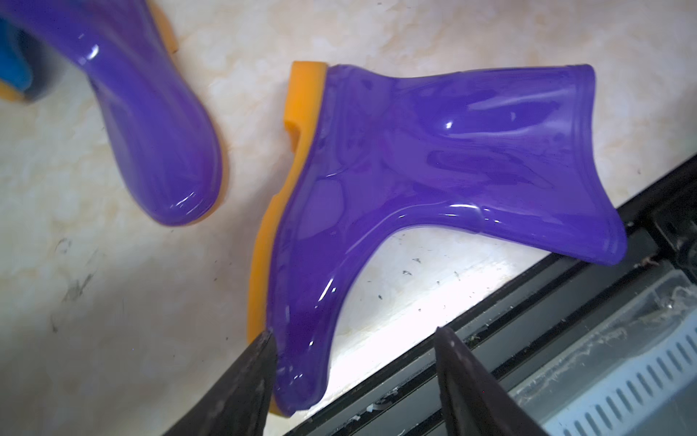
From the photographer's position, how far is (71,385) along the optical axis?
20.2 cm

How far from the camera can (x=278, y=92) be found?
0.247 metres

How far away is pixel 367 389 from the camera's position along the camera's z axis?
0.201 m

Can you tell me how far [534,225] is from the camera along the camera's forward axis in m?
0.202

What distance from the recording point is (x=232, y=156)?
235 millimetres

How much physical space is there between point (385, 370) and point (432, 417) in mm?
49

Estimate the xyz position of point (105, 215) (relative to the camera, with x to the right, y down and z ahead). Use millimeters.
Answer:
(-229, 4, 226)

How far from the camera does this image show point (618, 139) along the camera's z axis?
0.237 meters

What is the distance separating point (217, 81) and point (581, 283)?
38.9cm

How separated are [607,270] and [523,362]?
10.9 centimetres

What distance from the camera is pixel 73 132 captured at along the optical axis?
0.788ft

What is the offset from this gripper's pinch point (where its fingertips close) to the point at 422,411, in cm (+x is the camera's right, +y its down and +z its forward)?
(5.8, 10.1, 10.1)

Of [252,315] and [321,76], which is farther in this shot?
[321,76]

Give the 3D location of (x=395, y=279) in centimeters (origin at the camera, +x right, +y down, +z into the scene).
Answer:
(4.0, 5.8, 21.7)

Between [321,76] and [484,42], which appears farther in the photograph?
[484,42]

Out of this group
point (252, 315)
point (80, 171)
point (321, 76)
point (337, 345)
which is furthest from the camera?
point (80, 171)

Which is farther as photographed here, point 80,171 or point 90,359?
point 80,171

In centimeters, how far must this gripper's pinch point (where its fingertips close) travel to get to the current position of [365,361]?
13.0

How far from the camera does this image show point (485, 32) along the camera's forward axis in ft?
0.849

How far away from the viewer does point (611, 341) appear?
0.670 feet

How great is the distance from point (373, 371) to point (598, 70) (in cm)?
35.6

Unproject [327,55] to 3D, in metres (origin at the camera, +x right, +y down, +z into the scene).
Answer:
(-0.023, -0.153, 0.255)

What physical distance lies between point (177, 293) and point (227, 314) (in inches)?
1.92

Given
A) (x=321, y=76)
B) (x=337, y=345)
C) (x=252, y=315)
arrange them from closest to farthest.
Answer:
(x=252, y=315), (x=321, y=76), (x=337, y=345)

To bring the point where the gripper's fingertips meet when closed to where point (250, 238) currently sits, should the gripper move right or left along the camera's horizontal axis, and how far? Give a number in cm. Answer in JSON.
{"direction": "left", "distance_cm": 9.2}

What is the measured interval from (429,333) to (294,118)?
19.8cm

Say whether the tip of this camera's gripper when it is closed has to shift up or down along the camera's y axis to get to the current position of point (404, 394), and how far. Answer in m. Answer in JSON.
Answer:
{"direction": "down", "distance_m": 0.091}
